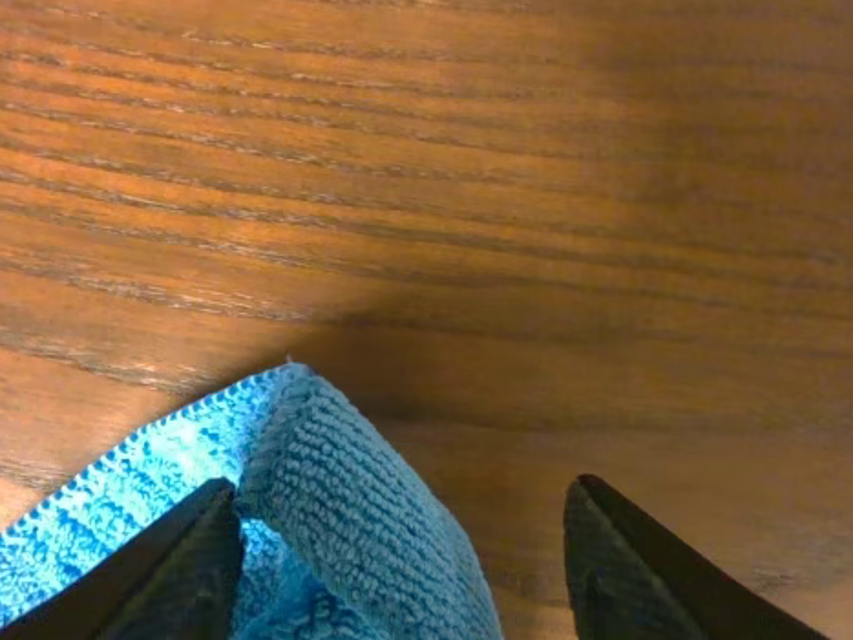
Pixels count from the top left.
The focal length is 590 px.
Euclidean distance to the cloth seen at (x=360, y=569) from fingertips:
0.9 centimetres.
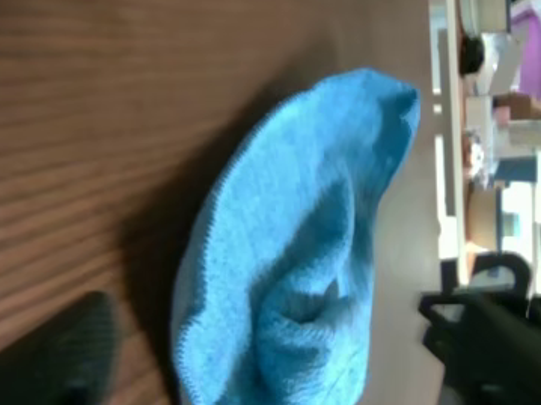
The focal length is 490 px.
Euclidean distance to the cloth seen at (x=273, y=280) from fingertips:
18.1 centimetres.
